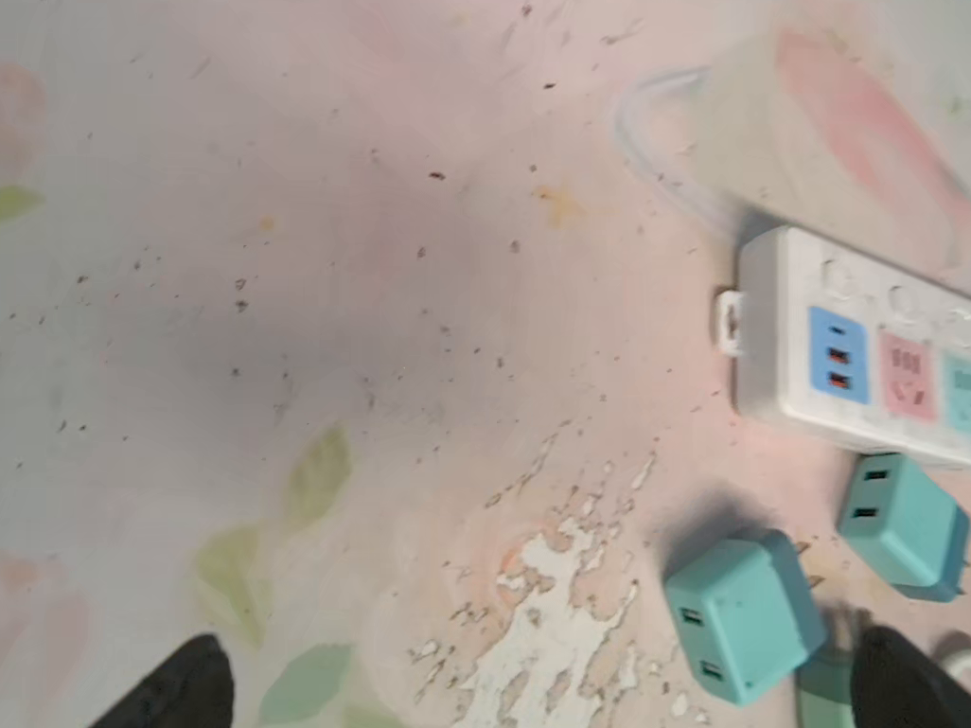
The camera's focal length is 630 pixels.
Q1. Which way should I push the pale blue rounded socket block at (x=741, y=598) to get it closer to the teal plug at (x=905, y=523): right or left, from the camera's view?
A1. right

Q2. If the white power strip were shoved to the right across the picture, would it head toward the middle or the edge?
A2. the edge

Q3. If someone blew on the teal plug from the side facing the middle of the photo, which way would it drift in the image, left or right?
A3. right

